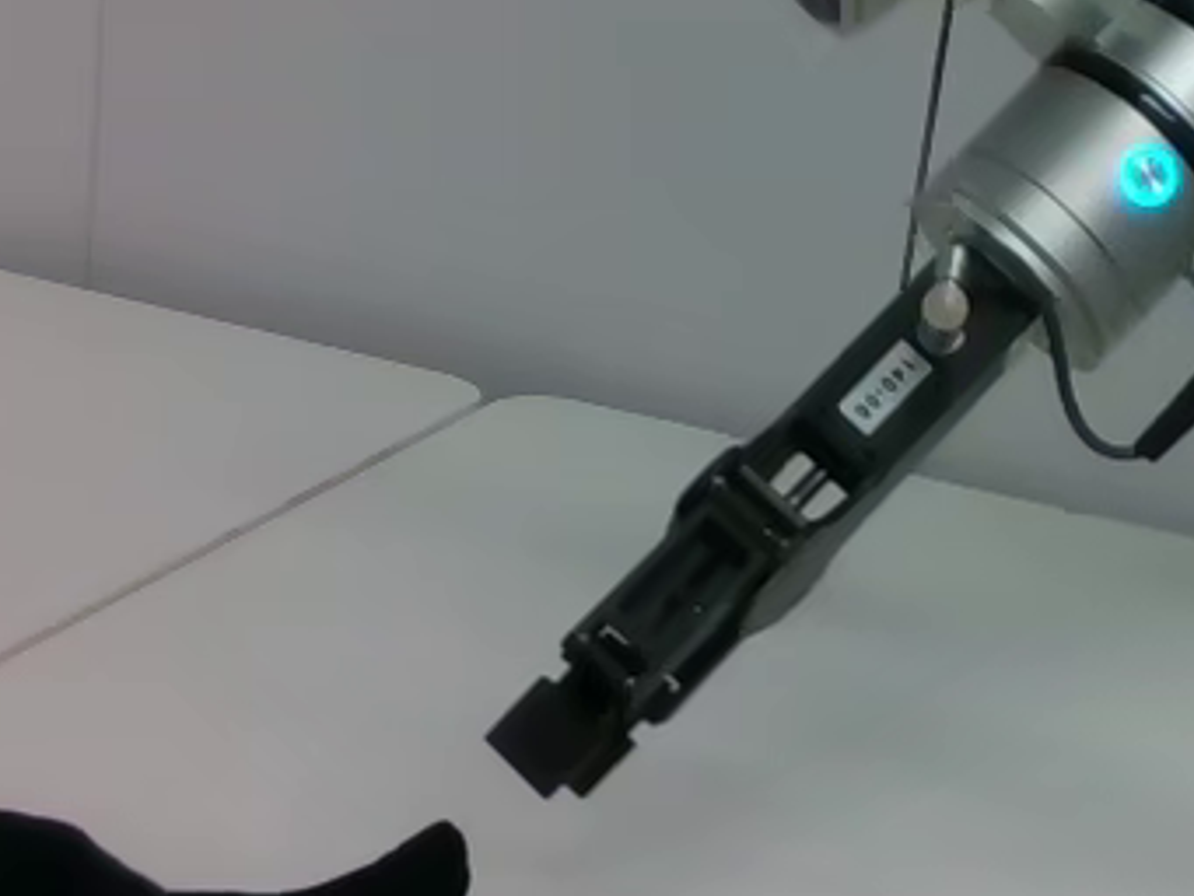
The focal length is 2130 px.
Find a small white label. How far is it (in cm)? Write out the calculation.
Position in the image: (898, 372)
Edge pixels: (850, 423), (920, 354)
Apparent size = √((920 - 850)² + (423 - 354)²) = 98 px
Actual size ≈ 2.2 cm
Distance from the camera = focal length × actual size / apparent size = 2130 × 2.2 / 98 = 47.8 cm
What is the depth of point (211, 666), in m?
0.62
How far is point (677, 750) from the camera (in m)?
0.61
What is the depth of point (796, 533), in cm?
46.3
